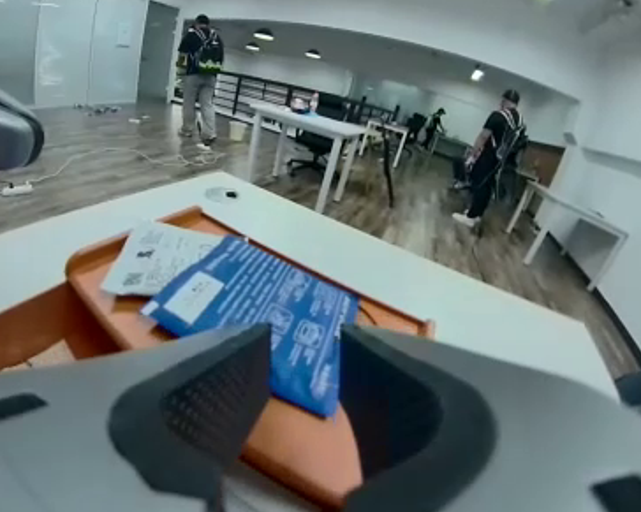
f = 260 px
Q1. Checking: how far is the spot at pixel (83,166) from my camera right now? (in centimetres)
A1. It's 182.1 centimetres away.

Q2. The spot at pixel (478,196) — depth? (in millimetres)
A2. I'd estimate 2852 millimetres.

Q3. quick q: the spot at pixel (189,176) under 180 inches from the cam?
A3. yes

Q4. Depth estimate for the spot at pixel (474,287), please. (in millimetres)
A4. Around 418 millimetres.

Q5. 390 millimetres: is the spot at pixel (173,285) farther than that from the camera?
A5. no

